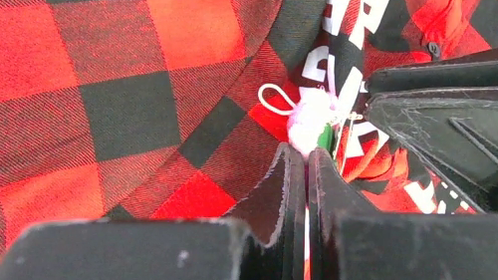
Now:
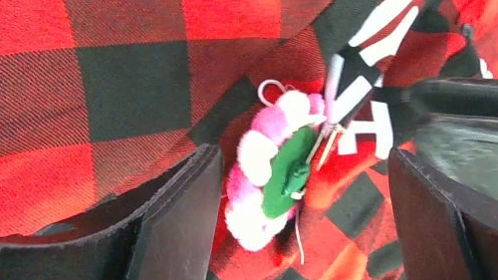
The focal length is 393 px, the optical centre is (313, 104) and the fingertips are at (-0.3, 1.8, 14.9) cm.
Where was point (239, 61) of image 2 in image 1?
[215, 83]
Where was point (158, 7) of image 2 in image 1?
[141, 46]
